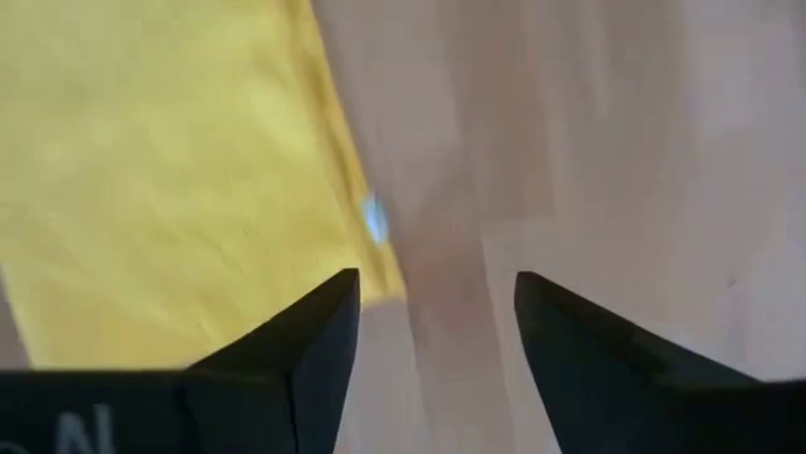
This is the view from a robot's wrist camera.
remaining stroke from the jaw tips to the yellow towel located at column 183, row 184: 0.123 m.
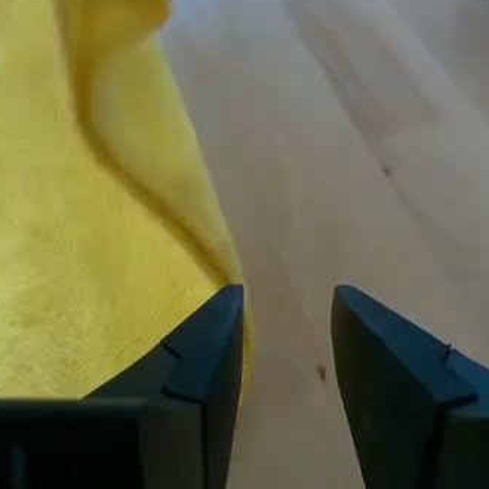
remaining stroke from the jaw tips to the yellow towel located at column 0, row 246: 0.054 m.
